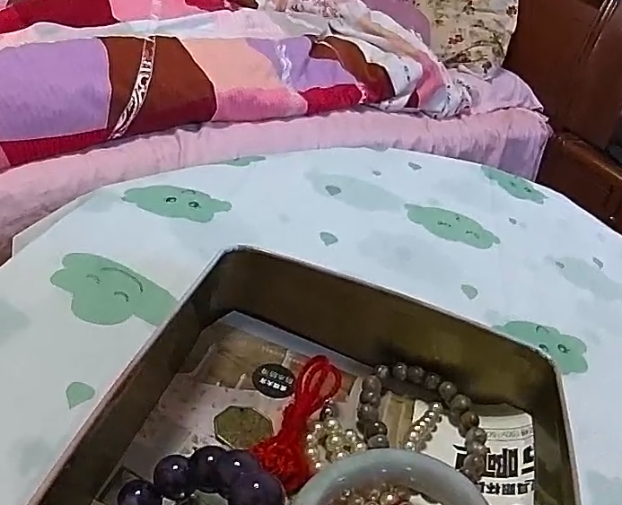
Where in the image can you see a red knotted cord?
[304, 417]

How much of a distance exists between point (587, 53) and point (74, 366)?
168.3cm

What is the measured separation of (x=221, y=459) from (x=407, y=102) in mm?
1155

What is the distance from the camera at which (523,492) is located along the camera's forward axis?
0.632ft

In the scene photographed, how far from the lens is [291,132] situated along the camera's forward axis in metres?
0.956

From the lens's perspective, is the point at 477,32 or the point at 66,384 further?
the point at 477,32

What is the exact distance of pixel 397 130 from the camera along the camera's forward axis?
1119 millimetres

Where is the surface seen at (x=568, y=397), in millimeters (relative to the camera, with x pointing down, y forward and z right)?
(70, 267, 140)

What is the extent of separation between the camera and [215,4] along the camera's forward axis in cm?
118.8

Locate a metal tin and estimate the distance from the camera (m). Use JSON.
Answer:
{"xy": [116, 399], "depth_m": 0.146}

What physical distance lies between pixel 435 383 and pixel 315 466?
0.240 ft

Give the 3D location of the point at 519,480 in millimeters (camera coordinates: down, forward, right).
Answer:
(87, 198, 86)

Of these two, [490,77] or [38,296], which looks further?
[490,77]

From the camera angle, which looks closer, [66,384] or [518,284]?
[66,384]

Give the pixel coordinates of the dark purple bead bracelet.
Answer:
(170, 480)

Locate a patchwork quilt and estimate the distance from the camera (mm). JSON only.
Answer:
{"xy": [35, 94], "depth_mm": 676}

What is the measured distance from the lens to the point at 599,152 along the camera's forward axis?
1449mm

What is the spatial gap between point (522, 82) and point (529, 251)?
137.1 cm

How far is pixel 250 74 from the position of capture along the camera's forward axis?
95.3cm

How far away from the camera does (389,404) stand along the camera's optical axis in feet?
0.761

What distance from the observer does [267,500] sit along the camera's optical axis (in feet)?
0.435
